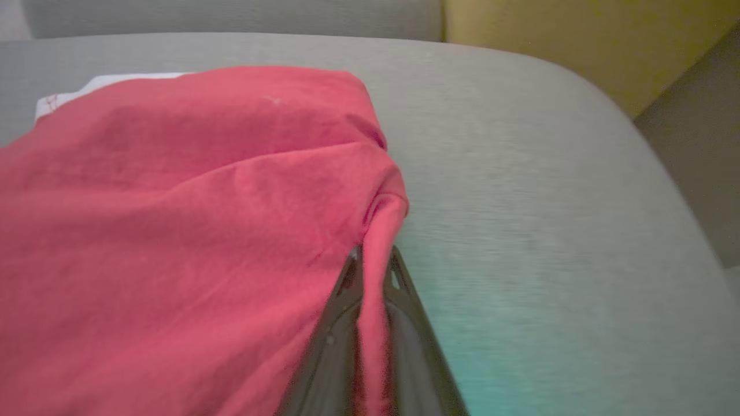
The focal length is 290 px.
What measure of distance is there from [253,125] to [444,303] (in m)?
0.118

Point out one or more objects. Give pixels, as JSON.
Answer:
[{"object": "red garment", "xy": [173, 219]}]

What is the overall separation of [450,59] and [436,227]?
17.0 cm

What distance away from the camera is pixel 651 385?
116 millimetres

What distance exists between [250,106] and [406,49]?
16.3 cm

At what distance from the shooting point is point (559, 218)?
0.153 metres

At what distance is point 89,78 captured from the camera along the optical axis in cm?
18.4

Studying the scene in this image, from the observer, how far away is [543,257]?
0.457 ft

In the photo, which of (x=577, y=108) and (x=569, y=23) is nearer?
(x=577, y=108)

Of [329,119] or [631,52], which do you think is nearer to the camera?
[329,119]

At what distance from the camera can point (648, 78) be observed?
331 mm

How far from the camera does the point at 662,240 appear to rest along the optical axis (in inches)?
6.15

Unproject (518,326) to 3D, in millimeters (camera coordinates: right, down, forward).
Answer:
(64, 41, 121)

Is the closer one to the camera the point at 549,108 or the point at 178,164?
the point at 178,164

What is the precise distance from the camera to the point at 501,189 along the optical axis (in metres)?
0.158

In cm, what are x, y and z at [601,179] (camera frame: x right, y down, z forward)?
(14.4, -3.2, 17.4)

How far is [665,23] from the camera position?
27.4 cm

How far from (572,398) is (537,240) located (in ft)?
0.233
